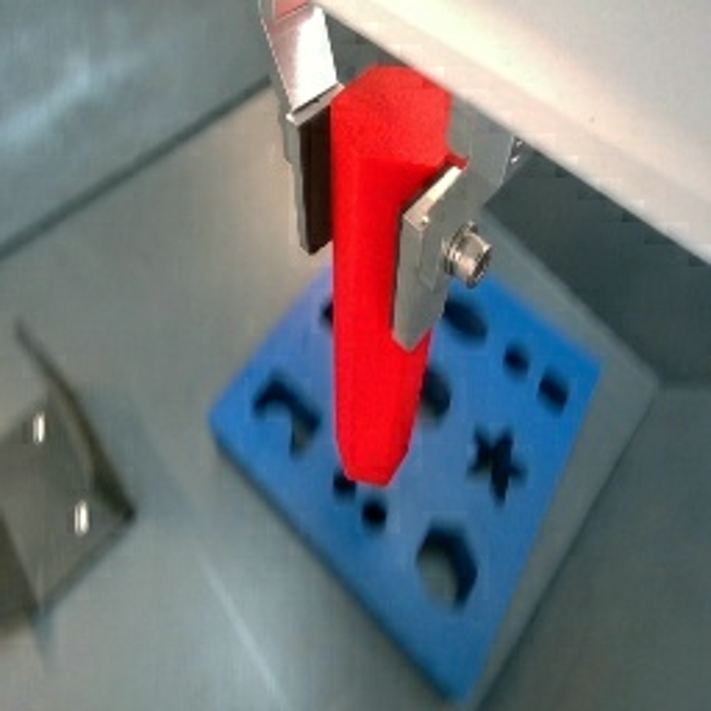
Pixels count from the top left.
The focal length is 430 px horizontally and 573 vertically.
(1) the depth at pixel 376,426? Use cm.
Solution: 19.5
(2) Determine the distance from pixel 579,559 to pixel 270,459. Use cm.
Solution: 24.4
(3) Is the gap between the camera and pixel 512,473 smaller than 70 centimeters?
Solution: Yes
